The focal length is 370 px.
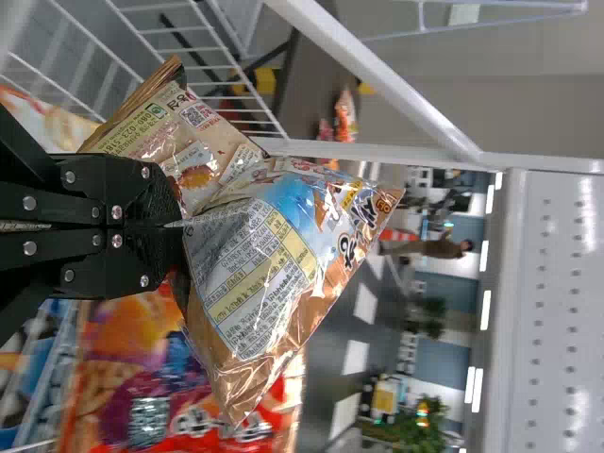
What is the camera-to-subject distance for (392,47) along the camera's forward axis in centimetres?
171.0

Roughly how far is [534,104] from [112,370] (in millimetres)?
1866

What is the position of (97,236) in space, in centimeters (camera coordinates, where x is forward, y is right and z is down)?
(12.6, -7.1, 0.4)

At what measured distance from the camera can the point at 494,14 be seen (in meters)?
1.520

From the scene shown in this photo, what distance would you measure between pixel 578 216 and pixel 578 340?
0.107 meters

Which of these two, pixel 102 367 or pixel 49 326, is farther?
pixel 49 326

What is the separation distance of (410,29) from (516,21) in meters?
0.421

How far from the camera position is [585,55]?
4.780 ft

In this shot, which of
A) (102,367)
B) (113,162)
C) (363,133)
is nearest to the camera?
(113,162)

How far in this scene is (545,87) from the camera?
1.557 m

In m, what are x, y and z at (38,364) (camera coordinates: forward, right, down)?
(0.376, -0.273, 0.144)

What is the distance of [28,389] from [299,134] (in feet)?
3.112

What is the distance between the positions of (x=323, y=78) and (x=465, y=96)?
81.5 cm

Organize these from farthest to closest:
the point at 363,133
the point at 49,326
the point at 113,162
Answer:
the point at 363,133 > the point at 49,326 > the point at 113,162

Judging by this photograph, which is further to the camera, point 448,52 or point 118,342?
point 448,52

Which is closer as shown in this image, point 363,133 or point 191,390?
point 191,390

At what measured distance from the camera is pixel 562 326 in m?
0.305

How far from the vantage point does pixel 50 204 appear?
106 millimetres

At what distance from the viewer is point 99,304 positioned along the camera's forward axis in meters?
0.327

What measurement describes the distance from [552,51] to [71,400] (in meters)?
1.878

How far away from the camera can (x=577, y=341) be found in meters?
0.298

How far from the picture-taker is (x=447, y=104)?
5.824 ft

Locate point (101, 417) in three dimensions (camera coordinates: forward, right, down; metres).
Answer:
(0.313, -0.174, 0.165)
